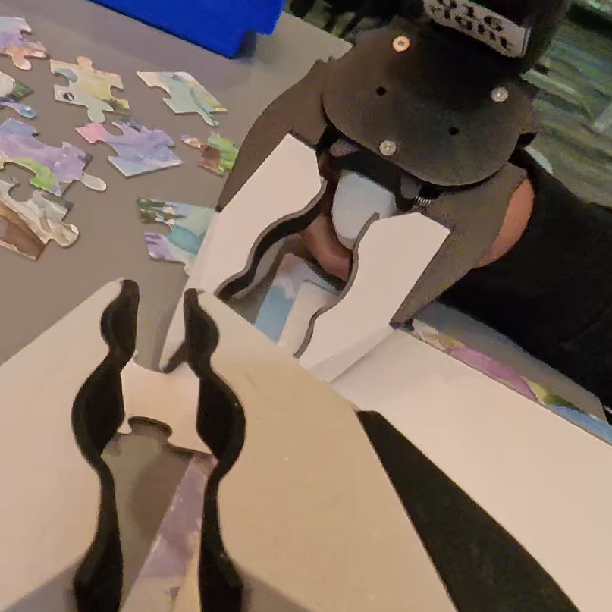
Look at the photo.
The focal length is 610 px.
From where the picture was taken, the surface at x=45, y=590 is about 6 cm away.
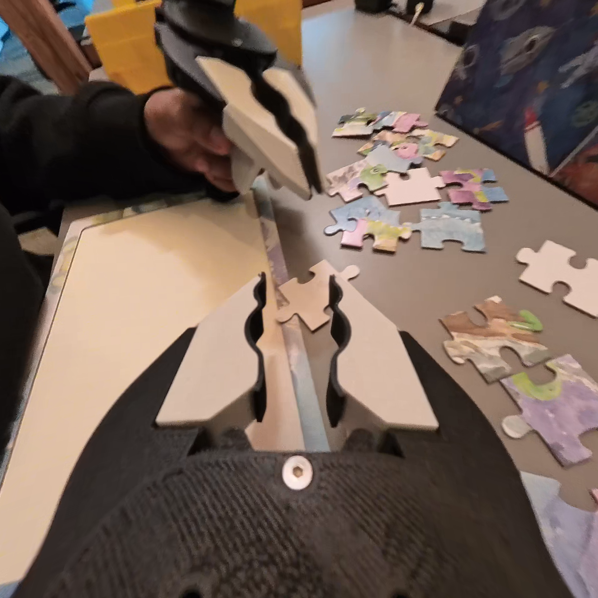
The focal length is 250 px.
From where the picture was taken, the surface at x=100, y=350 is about 19 cm away.
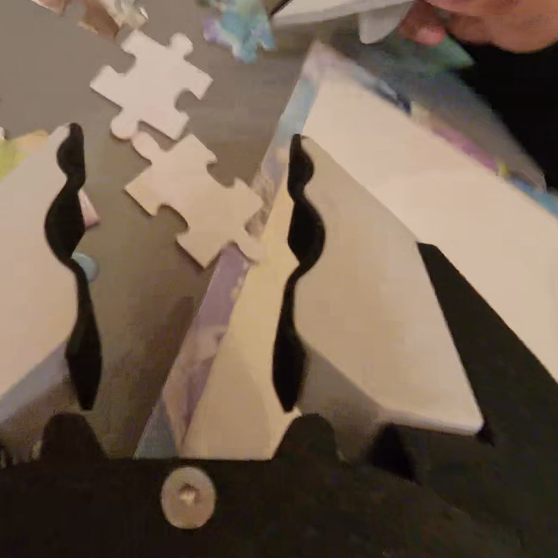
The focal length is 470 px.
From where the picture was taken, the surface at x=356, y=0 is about 17 cm away.
